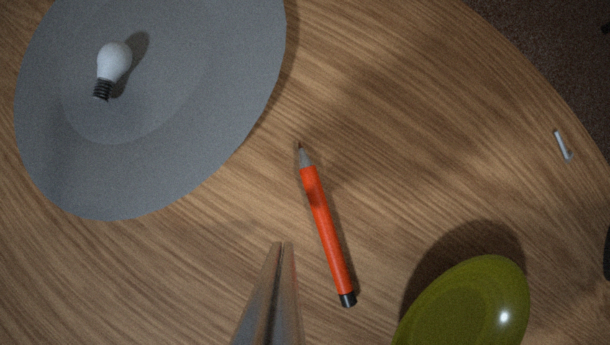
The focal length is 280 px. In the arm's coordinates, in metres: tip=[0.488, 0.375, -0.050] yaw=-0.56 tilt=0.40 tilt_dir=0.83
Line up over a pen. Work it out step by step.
Pen: at (326, 229)
Where the gripper would land: (283, 234)
Error right in the picture ≈ 0.025 m
Error up in the picture ≈ 0.005 m
Picture right, in the arm's axes = (cos(yaw), sin(yaw)) = (cos(-0.56), sin(-0.56)) = (0.847, -0.531)
Picture up, in the arm's axes = (-sin(yaw), cos(yaw)) = (0.531, 0.847)
Move = error right × picture right + error up × picture up = 0.025 × (0.847, -0.531) + 0.005 × (0.531, 0.847) = (0.024, -0.009) m
Target = tip + move = (0.488, 0.375) + (0.024, -0.009) = (0.512, 0.366) m
Length of the move = √(0.024² + (-0.009)²) = 0.026 m
Lined up before moving (within 0.02 m)? 0.026 ≥ 0.02, so no
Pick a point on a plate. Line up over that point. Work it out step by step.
Plate: at (153, 106)
Where the gripper would land: (283, 234)
Error right in the picture ≈ -0.085 m
Error up in the picture ≈ 0.079 m
Picture right, in the arm's axes = (cos(yaw), sin(yaw)) = (cos(-0.56), sin(-0.56)) = (0.847, -0.531)
Picture up, in the arm's axes = (-sin(yaw), cos(yaw)) = (0.531, 0.847)
Move = error right × picture right + error up × picture up = -0.085 × (0.847, -0.531) + 0.079 × (0.531, 0.847) = (-0.030, 0.112) m
Target = tip + move = (0.488, 0.375) + (-0.030, 0.112) = (0.458, 0.487) m
Length of the move = √((-0.030)² + 0.112²) = 0.116 m
Lined up before moving (within 0.02 m)? 0.116 ≥ 0.02, so no
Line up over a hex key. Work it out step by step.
Hex key: at (562, 147)
Where the gripper would land: (283, 234)
Error right in the picture ≈ 0.253 m
Error up in the picture ≈ 0.064 m
Picture right, in the arm's axes = (cos(yaw), sin(yaw)) = (cos(-0.56), sin(-0.56)) = (0.847, -0.531)
Picture up, in the arm's axes = (-sin(yaw), cos(yaw)) = (0.531, 0.847)
Move = error right × picture right + error up × picture up = 0.253 × (0.847, -0.531) + 0.064 × (0.531, 0.847) = (0.248, -0.080) m
Target = tip + move = (0.488, 0.375) + (0.248, -0.080) = (0.736, 0.295) m
Length of the move = √(0.248² + (-0.080)²) = 0.261 m
Lined up before moving (within 0.02 m)? 0.261 ≥ 0.02, so no
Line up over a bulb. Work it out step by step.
Bulb: at (111, 68)
Where the gripper would land: (283, 234)
Error right in the picture ≈ -0.112 m
Error up in the picture ≈ 0.100 m
Picture right, in the arm's axes = (cos(yaw), sin(yaw)) = (cos(-0.56), sin(-0.56)) = (0.847, -0.531)
Picture up, in the arm's axes = (-sin(yaw), cos(yaw)) = (0.531, 0.847)
Move = error right × picture right + error up × picture up = -0.112 × (0.847, -0.531) + 0.100 × (0.531, 0.847) = (-0.042, 0.144) m
Target = tip + move = (0.488, 0.375) + (-0.042, 0.144) = (0.446, 0.519) m
Length of the move = √((-0.042)² + 0.144²) = 0.150 m
Lined up before moving (within 0.02 m)? 0.150 ≥ 0.02, so no
